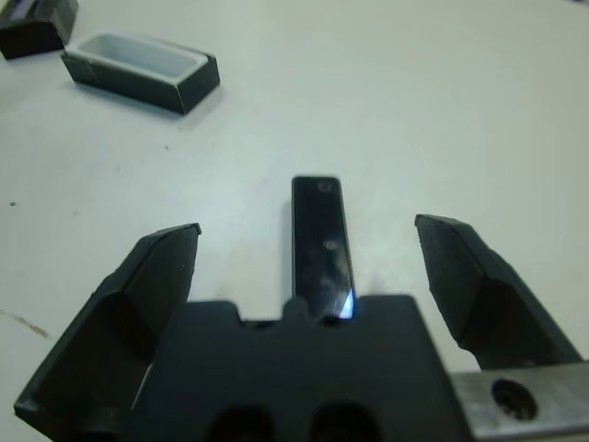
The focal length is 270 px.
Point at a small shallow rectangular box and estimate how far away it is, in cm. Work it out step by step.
Pixel: (138, 74)
Edge pixels: (68, 45), (213, 89)
Apparent size = sqrt((213 - 68)^2 + (89 - 45)^2) = 152 px
Physical size ≈ 10.8 cm
Depth = focal length * physical size / apparent size = 270 * 10.8 / 152 = 19.2 cm
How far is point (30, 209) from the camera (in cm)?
14.4
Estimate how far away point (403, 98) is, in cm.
22.3
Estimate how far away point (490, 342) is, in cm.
7.3
